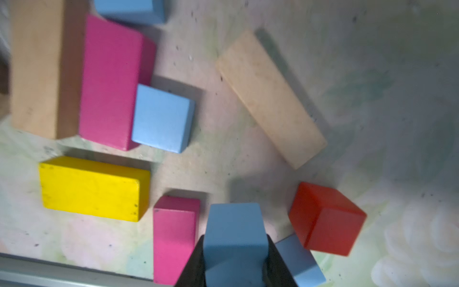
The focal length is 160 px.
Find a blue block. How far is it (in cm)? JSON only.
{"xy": [163, 114], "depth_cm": 8.9}
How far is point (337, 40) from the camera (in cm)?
9.5
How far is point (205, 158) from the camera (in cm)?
11.1
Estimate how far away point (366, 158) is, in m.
0.113
